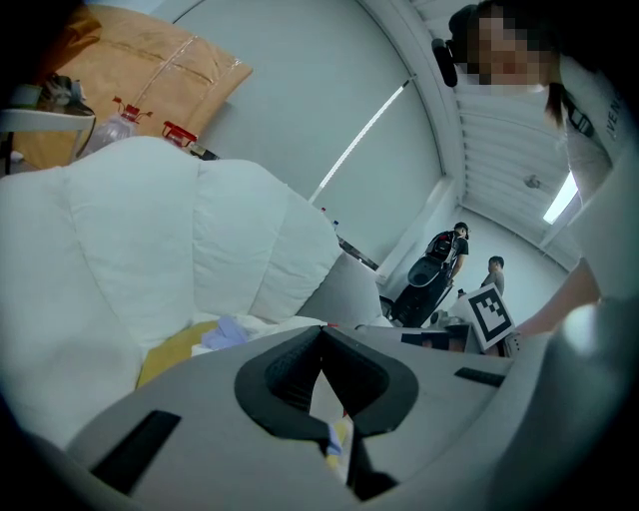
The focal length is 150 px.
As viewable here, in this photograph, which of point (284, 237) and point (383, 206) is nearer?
point (284, 237)

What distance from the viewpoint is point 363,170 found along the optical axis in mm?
1406

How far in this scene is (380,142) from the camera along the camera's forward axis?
1313mm

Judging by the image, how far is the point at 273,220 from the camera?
14.44 inches

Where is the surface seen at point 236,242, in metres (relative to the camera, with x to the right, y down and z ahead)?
(-0.175, -0.022, 0.293)

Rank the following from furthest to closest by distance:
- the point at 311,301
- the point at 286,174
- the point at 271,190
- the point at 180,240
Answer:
the point at 286,174, the point at 311,301, the point at 271,190, the point at 180,240

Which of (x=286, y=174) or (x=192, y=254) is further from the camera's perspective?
(x=286, y=174)

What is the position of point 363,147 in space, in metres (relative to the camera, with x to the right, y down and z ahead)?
(0.432, -1.028, 1.268)

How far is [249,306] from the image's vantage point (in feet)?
1.13

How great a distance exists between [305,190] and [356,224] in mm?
785

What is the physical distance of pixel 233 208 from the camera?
0.29m

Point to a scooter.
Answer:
[439, 264]

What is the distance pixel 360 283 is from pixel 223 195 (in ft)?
1.46

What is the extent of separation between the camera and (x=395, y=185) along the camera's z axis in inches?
68.09

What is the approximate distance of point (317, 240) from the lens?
43.3 cm

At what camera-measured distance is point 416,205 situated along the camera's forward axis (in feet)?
7.12

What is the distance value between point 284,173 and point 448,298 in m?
3.44

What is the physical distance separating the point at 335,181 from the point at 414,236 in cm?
176.0
